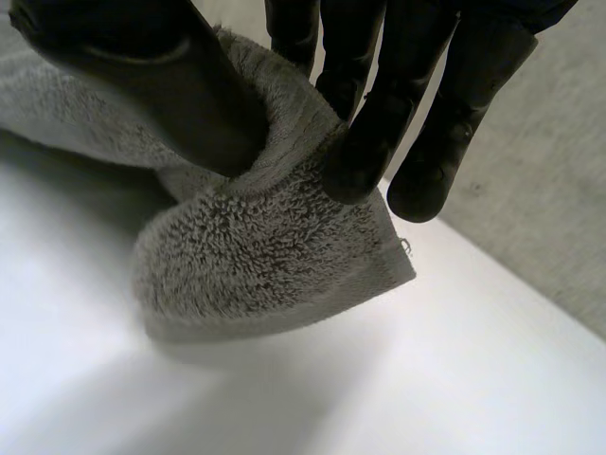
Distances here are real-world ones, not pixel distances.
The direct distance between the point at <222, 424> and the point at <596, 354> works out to 51.2 cm.
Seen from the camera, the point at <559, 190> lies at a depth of 53.4 cm.
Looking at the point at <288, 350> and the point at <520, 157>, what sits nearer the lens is the point at <288, 350>.
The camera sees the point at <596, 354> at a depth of 47.8 cm.
